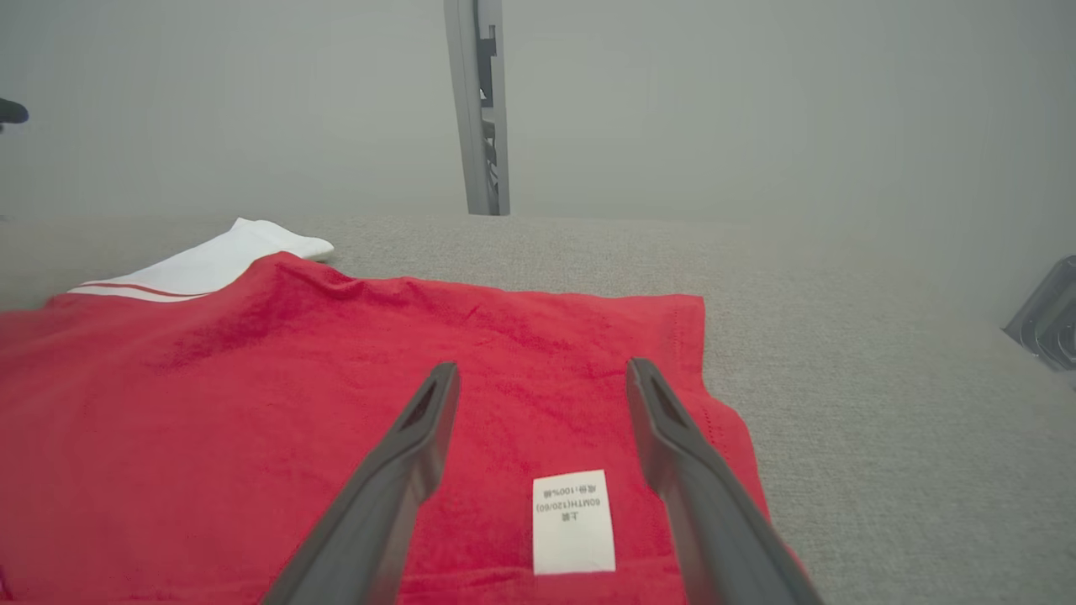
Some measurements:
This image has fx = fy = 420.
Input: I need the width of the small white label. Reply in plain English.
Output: Maybe 1.0 in.
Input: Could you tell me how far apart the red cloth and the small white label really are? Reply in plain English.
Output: Roughly 6.7 in.
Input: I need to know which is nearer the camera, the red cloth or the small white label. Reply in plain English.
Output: Pretty sure it's the small white label.
